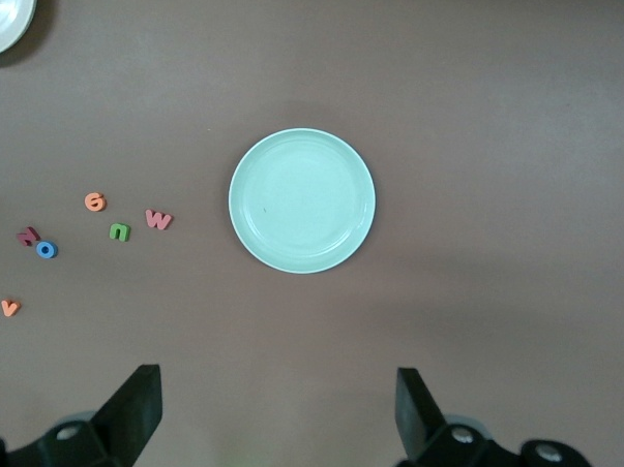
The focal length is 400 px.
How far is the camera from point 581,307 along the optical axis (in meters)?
0.603

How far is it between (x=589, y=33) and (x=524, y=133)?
147 mm

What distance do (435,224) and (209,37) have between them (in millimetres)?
401

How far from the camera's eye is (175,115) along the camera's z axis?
1.785 ft

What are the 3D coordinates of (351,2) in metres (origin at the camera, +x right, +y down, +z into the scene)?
(0.051, -0.300, 0.514)

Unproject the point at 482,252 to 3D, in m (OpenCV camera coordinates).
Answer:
(0.249, 0.028, 0.585)

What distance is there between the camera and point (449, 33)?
20.56 inches

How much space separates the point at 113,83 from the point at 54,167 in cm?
14.9

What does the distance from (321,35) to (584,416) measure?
0.709 meters

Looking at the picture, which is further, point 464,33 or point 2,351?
point 2,351

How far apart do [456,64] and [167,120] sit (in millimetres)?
399

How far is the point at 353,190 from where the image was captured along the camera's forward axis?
558 mm

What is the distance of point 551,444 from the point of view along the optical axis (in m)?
0.098

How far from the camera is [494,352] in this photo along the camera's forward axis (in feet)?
2.029

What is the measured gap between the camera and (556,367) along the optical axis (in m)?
0.623

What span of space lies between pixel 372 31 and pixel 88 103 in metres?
0.395

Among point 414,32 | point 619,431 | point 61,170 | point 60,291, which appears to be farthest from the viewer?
point 619,431

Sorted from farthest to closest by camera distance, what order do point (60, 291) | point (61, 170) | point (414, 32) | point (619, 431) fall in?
point (619, 431) → point (60, 291) → point (61, 170) → point (414, 32)

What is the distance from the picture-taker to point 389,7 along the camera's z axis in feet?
1.690

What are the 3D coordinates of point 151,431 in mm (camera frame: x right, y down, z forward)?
(-56, 69, 138)

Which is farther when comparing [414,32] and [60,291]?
[60,291]

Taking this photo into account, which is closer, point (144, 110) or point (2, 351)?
point (144, 110)

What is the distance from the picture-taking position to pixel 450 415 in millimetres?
641
